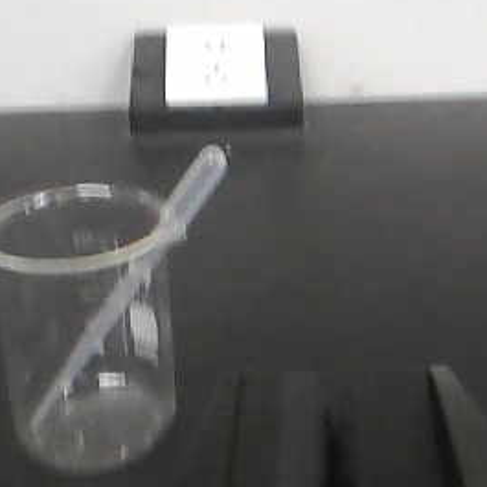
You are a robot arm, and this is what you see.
**Question:** how wide the white wall socket is in centimeters? Round it. Spell it out.
**Answer:** eight centimetres

**Question:** What distance is the white wall socket from the camera at in centimeters? Round it. Spell it out.
**Answer:** eighty centimetres

